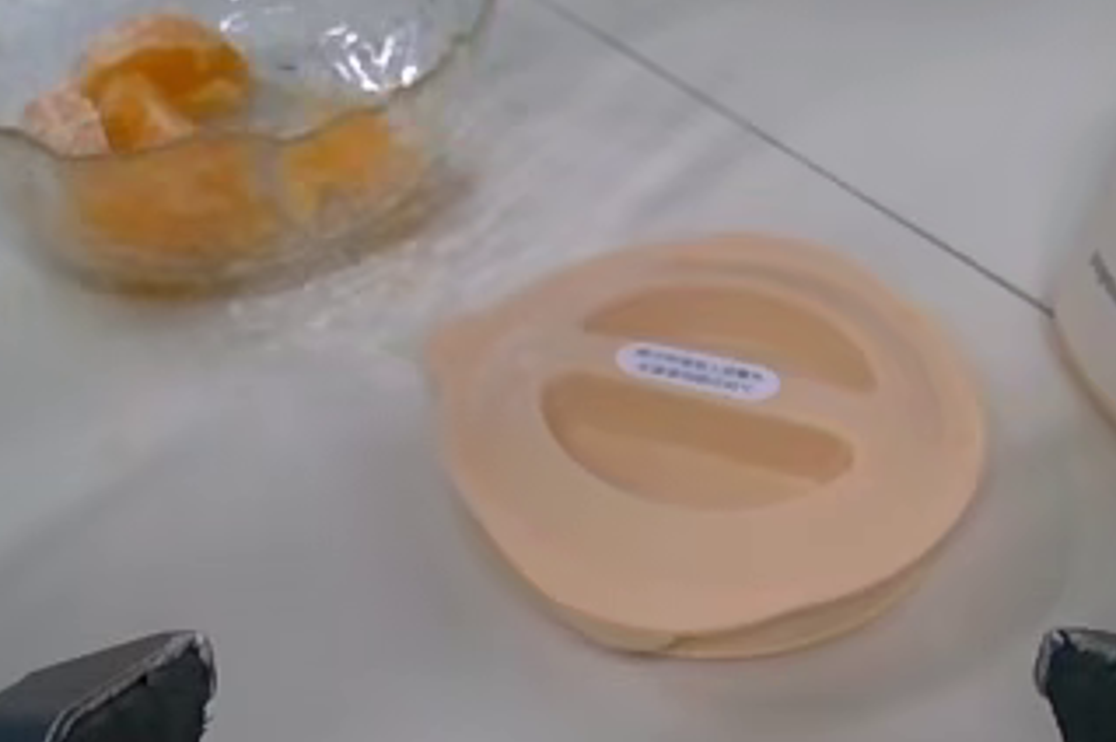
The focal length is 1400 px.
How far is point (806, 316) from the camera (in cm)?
35.1
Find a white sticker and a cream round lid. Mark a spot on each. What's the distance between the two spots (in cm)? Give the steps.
White sticker: pixel (680, 365), depth ≈ 33.2 cm
Cream round lid: pixel (711, 435), depth ≈ 32.7 cm
Gap in the image plane ≈ 1.8 cm
Depth gap = 33.2 - 32.7 = 0.5 cm
Straight-line distance = sqrt(gap in the image plane^2 + depth gap^2) = sqrt(1.8^2 + 0.5^2) = 1.9 cm
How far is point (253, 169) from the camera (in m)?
0.357
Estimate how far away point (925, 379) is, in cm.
33.6
